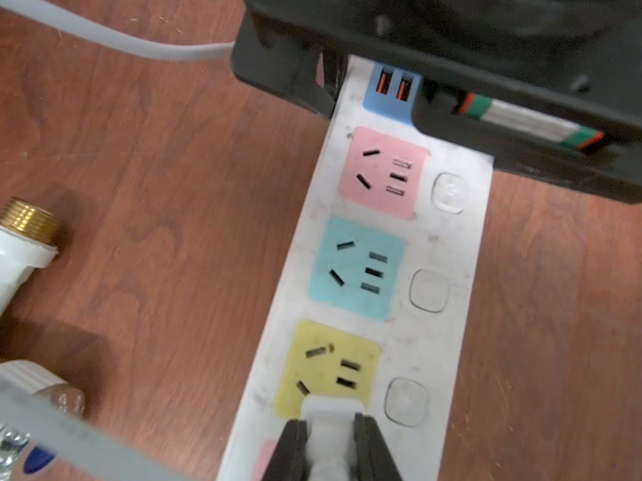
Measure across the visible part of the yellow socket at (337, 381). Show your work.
True size ≈ 3.2 cm
Opposite edges: (284, 365), (370, 391)
Apparent size = √((370 − 284)² + (391 − 365)²) = 90 px
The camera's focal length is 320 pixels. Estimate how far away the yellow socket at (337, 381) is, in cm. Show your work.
Distance = focal length × true size ÷ apparent size = 320 × 3.2 ÷ 90 = 11.4 cm
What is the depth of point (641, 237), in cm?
18.1
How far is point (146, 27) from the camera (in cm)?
17.8
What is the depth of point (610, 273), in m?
0.174
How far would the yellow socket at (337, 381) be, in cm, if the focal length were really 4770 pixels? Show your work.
Distance = focal length × true size ÷ apparent size = 4770 × 3.2 ÷ 90 = 169.6 cm
